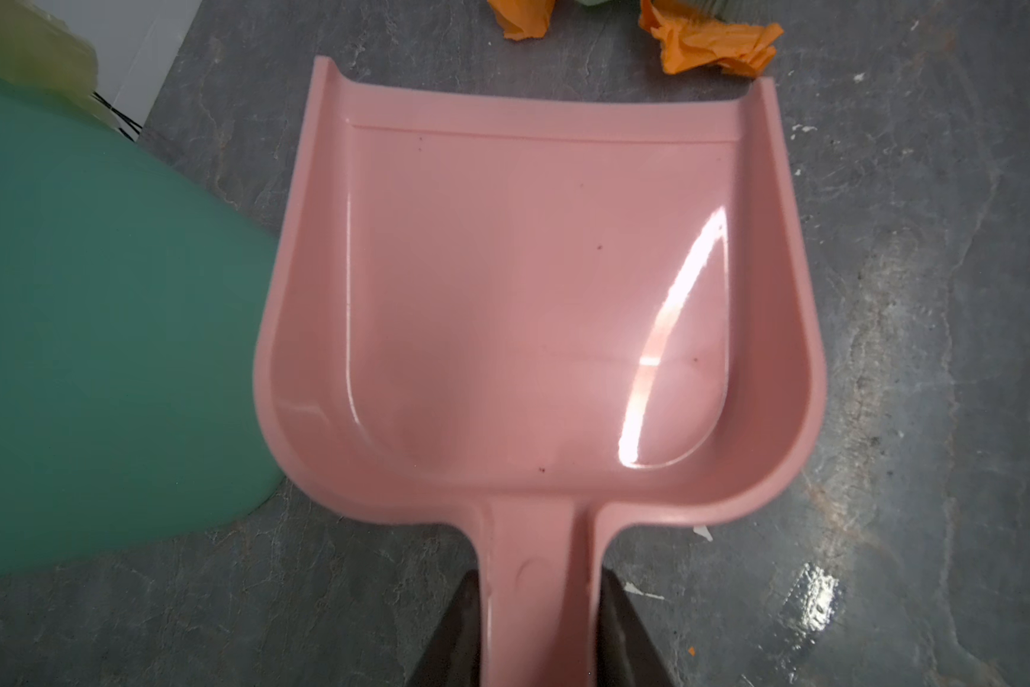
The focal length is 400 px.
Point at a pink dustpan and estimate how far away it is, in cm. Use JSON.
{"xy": [543, 361], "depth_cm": 12.3}
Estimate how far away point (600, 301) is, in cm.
12.6
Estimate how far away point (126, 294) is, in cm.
16.6
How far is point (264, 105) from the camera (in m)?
0.349
